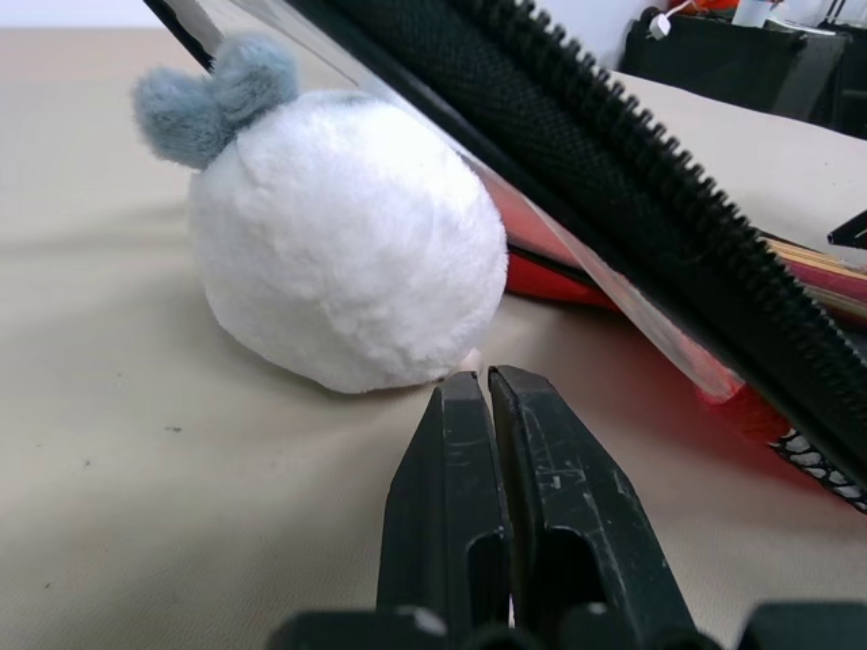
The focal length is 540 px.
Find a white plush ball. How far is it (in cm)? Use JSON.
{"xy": [340, 244], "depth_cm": 11.2}
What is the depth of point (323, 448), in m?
0.136
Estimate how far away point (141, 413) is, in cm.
13.7
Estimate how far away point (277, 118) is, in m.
0.115
